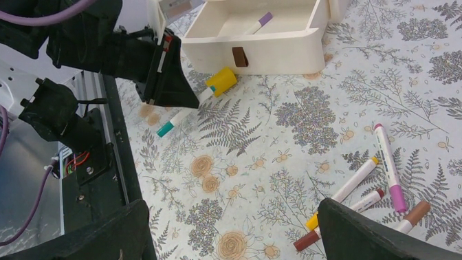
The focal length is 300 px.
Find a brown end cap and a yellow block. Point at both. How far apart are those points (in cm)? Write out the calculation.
Brown end cap: at (421, 210), depth ~ 32.4 cm
Yellow block: at (222, 80), depth ~ 53.5 cm
Offset in the image plane ~ 30.4 cm
Depth offset = 53.5 - 32.4 = 21.1 cm
Distance = sqrt(offset in the image plane**2 + depth offset**2) = sqrt(30.4**2 + 21.1**2) = 37.0 cm
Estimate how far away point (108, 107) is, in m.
0.674
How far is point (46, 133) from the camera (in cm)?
52.8
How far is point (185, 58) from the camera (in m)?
0.653
